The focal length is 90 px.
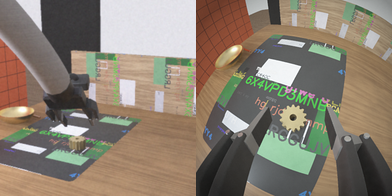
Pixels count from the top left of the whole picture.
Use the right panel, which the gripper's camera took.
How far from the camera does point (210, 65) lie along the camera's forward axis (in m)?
0.327

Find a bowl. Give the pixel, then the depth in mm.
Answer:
(228, 57), 260 mm

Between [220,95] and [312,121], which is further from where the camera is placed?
[220,95]

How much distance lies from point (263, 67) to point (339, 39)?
30.8cm

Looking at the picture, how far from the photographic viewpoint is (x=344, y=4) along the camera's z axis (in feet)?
0.733

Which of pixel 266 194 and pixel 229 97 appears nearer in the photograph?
pixel 266 194

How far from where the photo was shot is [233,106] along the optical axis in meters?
0.183

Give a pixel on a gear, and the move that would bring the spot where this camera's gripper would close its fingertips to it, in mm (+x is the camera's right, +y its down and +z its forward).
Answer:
(292, 113), offset (-6, 7, 47)

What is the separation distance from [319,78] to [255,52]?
0.739 ft

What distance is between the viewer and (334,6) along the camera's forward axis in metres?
0.255

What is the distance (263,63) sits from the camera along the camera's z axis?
234 millimetres

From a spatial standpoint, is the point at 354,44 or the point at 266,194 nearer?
the point at 266,194

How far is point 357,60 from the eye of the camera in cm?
23.1

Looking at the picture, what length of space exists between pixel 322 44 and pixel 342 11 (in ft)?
0.888

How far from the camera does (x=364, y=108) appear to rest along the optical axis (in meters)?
0.163

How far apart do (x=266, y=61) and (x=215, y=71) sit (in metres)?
0.219

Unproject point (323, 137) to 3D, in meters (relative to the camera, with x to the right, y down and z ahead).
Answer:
(0.050, 0.070, 0.147)

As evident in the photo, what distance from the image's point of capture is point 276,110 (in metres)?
0.174

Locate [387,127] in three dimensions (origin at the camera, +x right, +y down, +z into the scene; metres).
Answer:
(0.227, 0.074, 0.135)
